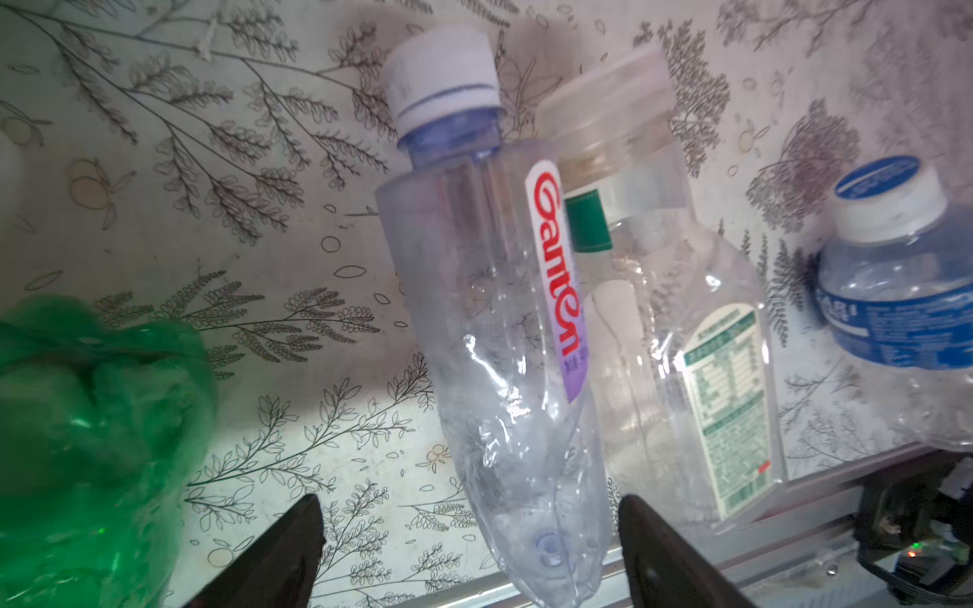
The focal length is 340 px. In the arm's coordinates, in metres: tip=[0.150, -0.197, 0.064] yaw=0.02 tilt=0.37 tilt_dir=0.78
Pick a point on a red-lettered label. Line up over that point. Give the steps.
Red-lettered label: at (549, 218)
Going straight down, the gripper lands at: (432, 412)
Error right in the image ≈ 0.024 m
Error up in the image ≈ 0.075 m
Image right, in the arm's axes = (cos(yaw), sin(yaw)) = (cos(0.02), sin(0.02)) = (1.000, 0.020)
Image up, in the arm's axes = (-sin(yaw), cos(yaw)) = (-0.020, 1.000)
Move = error right × image right + error up × image up = 0.024 × (1.000, 0.020) + 0.075 × (-0.020, 1.000) = (0.022, 0.075) m
Target = tip + move = (0.150, -0.197) + (0.022, 0.075) = (0.172, -0.122) m
Length of the move = √(0.022² + 0.075²) = 0.078 m
Lined up already (within 0.02 m)? 0.078 ≥ 0.02, so no
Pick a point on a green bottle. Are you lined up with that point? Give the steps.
Green bottle: at (106, 395)
Going straight down, the gripper lands at: (432, 412)
Error right in the image ≈ -0.082 m
Error up in the image ≈ 0.038 m
Image right, in the arm's axes = (cos(yaw), sin(yaw)) = (cos(0.02), sin(0.02)) = (1.000, 0.020)
Image up, in the arm's axes = (-sin(yaw), cos(yaw)) = (-0.020, 1.000)
Move = error right × image right + error up × image up = -0.082 × (1.000, 0.020) + 0.038 × (-0.020, 1.000) = (-0.083, 0.036) m
Target = tip + move = (0.150, -0.197) + (-0.083, 0.036) = (0.067, -0.161) m
Length of the move = √((-0.083)² + 0.036²) = 0.090 m
Lined up (within 0.02 m)? 0.090 ≥ 0.02, so no
